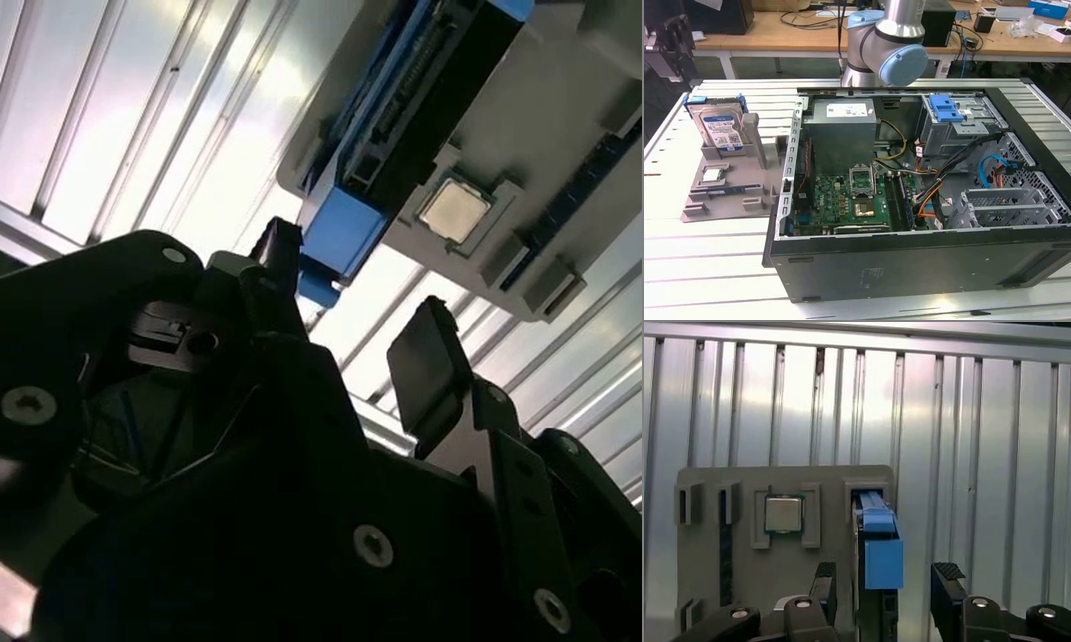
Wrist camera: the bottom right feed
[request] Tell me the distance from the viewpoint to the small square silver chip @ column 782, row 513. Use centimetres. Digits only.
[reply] 33
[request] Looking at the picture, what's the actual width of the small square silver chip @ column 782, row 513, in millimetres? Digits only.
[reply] 33
